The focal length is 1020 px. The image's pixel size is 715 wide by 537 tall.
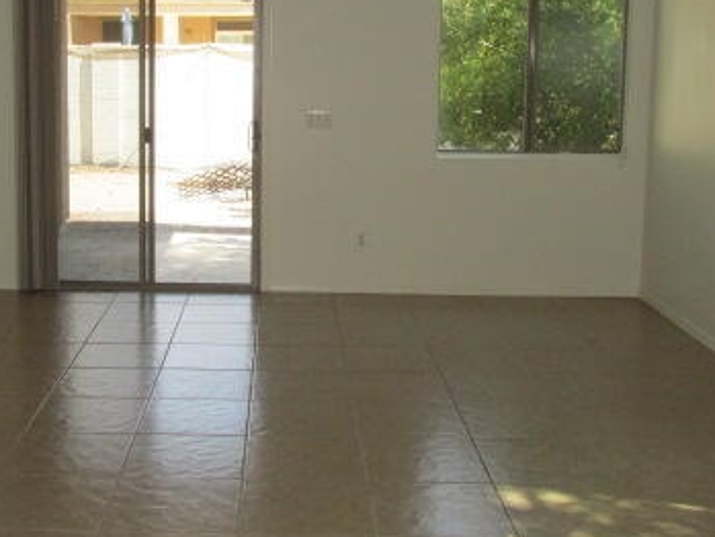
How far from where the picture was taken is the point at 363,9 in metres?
5.95

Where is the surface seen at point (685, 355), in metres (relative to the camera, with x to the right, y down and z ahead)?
(1.59, 0.42, 5.20)

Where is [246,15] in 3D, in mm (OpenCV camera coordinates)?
(-661, -1518, 5995)

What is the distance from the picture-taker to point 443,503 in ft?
11.2

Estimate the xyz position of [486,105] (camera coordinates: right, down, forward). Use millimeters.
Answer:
(774, -984, 6176)

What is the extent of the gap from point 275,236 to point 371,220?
1.95ft

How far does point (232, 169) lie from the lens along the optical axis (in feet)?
20.5

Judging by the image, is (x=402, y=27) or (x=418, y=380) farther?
(x=402, y=27)

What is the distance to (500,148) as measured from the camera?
6.25 meters

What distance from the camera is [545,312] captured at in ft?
19.6

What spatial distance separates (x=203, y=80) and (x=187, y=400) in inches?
96.6

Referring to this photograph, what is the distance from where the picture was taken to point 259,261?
6222mm

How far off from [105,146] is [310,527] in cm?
357

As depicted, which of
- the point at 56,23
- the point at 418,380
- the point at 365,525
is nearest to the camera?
the point at 365,525

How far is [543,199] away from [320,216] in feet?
4.41

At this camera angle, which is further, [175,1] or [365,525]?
[175,1]

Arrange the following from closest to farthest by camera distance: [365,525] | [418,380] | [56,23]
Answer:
1. [365,525]
2. [418,380]
3. [56,23]

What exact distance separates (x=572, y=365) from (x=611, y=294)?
1.54 m

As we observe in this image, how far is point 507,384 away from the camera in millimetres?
4665

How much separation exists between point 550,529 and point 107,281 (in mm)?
3747

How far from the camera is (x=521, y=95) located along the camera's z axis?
20.3 feet

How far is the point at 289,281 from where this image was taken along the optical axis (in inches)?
246
